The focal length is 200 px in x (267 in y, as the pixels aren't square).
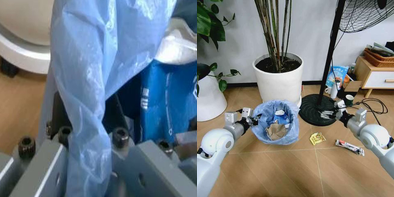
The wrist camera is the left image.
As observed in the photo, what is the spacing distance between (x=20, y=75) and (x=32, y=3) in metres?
0.24

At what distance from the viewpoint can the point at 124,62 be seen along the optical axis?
0.12m

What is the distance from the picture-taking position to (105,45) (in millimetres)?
100

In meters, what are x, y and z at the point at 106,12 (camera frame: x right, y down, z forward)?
(0.004, -0.032, 0.099)

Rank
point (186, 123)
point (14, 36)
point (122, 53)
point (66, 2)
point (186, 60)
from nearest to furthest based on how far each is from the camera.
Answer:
point (66, 2)
point (122, 53)
point (186, 60)
point (186, 123)
point (14, 36)

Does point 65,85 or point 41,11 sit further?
point 41,11

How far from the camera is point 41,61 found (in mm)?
485

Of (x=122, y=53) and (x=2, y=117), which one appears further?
(x=2, y=117)

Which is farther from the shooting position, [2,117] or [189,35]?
[2,117]

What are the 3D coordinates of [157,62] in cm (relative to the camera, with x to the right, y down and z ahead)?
(5.0, -2.4, 17.9)

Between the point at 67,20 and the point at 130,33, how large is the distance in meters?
0.04

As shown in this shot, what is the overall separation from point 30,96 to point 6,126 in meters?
0.09

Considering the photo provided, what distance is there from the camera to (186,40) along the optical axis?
184mm

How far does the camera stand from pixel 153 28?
0.389 feet

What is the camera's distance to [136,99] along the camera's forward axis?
190mm

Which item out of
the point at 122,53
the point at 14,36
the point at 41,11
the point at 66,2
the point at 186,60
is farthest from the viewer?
the point at 14,36

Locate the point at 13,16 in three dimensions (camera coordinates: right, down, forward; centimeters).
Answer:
(-18.6, -13.6, 40.0)

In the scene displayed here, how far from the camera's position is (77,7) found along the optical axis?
0.304 feet

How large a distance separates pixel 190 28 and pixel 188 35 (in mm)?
17

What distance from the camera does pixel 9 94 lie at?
20.97 inches

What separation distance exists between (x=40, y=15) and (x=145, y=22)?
0.33 m

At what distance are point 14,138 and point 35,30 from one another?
0.22m

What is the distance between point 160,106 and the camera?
0.19 m
